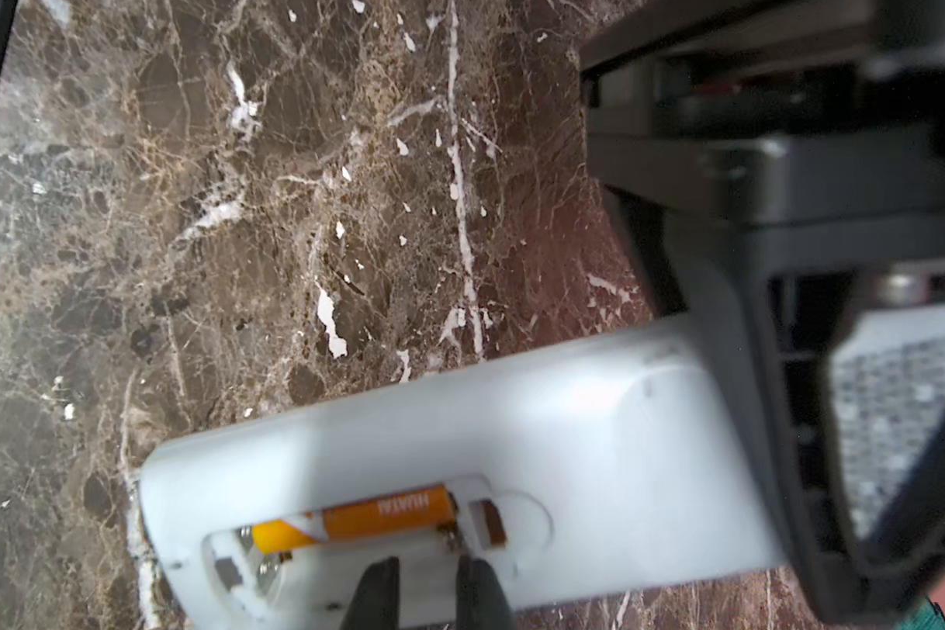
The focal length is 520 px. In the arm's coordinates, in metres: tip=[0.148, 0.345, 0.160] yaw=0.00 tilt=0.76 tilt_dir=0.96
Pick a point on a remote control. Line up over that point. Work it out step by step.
Remote control: pixel (531, 422)
Going straight down, the gripper lands at: (248, 462)
Offset right in the image ≈ 0.015 m
Offset up in the image ≈ 0.028 m
Image right, in the arm's axes = (cos(yaw), sin(yaw)) = (cos(0.00), sin(0.00)) = (1.000, 0.000)
Image up, in the arm's axes = (-sin(yaw), cos(yaw)) = (0.000, 1.000)
Move = offset right · image right + offset up · image up = 0.015 · (1.000, 0.000) + 0.028 · (0.000, 1.000) = (0.015, 0.028) m
Target = tip + move = (0.148, 0.345) + (0.015, 0.028) = (0.163, 0.373) m
Distance to move = √(0.015² + 0.028²) = 0.032 m
Lined up to begin with (within 0.02 m)? 0.032 ≥ 0.02, so no
